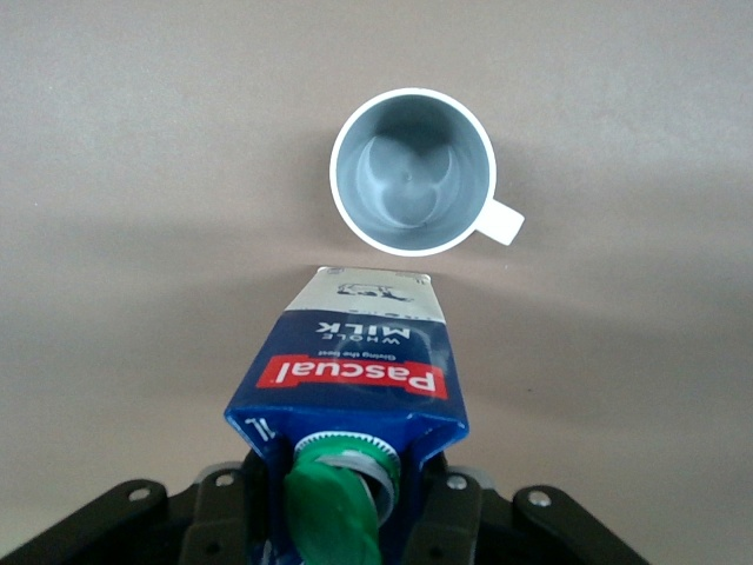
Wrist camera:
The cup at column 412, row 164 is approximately eight centimetres in width.
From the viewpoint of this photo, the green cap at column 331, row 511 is twelve centimetres away.
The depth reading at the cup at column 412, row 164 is thirty-one centimetres.
